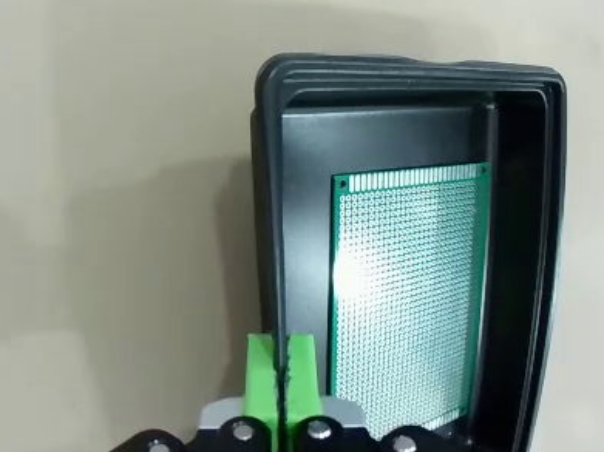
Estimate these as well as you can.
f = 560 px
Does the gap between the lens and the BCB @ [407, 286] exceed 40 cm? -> no
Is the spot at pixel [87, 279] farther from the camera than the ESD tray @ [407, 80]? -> yes
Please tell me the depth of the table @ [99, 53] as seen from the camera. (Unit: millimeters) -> 156
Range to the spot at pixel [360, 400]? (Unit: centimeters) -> 19.3
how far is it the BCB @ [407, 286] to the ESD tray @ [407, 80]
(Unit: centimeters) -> 7.8
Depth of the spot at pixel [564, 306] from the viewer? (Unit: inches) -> 11.8
